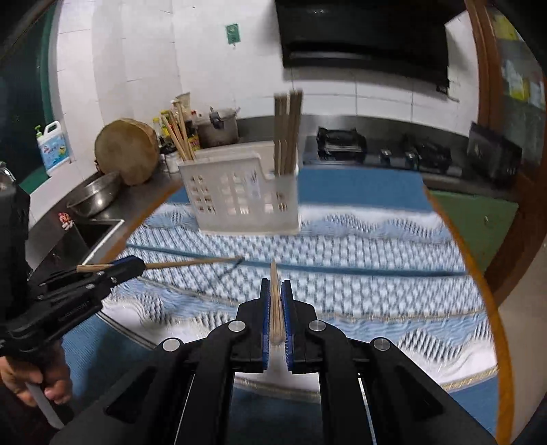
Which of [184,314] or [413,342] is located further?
[184,314]

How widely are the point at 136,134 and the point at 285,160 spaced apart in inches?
27.00

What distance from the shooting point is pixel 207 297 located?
27.3 centimetres

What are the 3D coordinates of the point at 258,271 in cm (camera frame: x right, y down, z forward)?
(-2.1, 5.7, 30.3)

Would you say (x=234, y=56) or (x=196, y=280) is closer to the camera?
(x=196, y=280)

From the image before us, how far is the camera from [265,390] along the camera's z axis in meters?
0.172

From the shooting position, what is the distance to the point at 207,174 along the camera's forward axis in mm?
304

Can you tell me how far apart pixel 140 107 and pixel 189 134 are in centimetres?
31.5

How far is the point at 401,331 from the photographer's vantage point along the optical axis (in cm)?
19.6

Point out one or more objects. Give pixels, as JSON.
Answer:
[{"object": "gas stove", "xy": [376, 150]}]

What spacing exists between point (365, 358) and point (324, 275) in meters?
0.221

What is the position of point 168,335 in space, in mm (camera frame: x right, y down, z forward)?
(-137, 134, 227)

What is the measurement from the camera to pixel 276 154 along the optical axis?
0.261m

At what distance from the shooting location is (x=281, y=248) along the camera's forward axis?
0.333 meters

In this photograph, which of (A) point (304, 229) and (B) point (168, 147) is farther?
(B) point (168, 147)

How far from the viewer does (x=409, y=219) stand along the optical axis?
1.145 feet

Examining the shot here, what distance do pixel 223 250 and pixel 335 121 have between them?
950 millimetres

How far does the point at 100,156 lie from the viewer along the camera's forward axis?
67.6 cm
